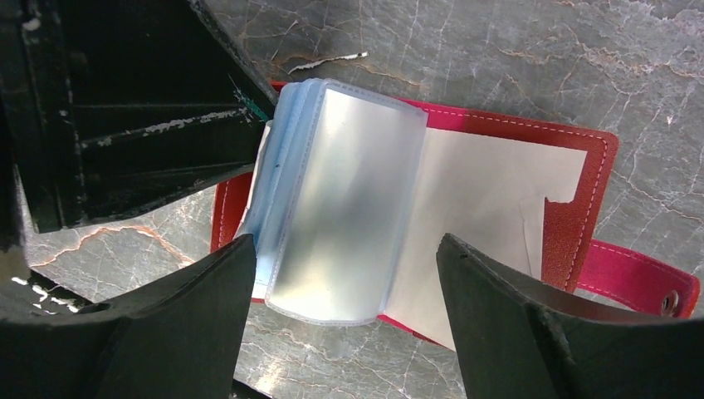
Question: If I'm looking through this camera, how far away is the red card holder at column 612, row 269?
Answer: 5.7 inches

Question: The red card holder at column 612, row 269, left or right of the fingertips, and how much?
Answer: 4.2 inches right

